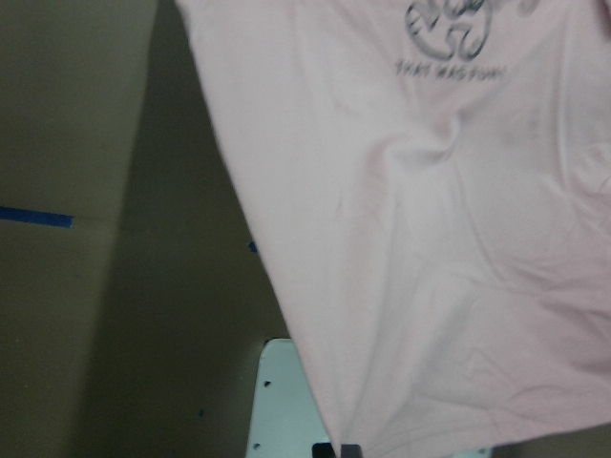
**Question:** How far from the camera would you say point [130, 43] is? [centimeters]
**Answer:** It's roughly 36.6 centimeters from the lens.

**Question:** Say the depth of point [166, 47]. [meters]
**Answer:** Estimated at 0.373 meters.

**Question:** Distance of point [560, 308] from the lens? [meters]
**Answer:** Somewhere near 0.424 meters.

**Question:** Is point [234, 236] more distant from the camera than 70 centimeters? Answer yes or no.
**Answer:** No

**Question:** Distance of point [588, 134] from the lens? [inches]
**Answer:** Looks like 17.9 inches.

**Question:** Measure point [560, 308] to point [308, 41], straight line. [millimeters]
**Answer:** My estimate is 338 millimeters.

